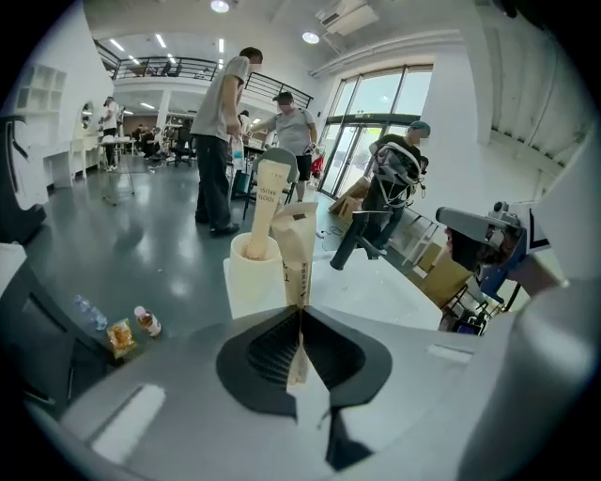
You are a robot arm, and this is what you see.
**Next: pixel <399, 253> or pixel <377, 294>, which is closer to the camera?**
pixel <377, 294>

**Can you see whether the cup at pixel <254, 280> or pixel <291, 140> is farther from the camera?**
pixel <291, 140>

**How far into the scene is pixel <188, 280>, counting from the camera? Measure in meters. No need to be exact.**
0.70 meters

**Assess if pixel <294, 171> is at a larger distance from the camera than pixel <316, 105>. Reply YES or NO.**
NO

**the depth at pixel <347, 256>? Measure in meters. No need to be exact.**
0.40 meters

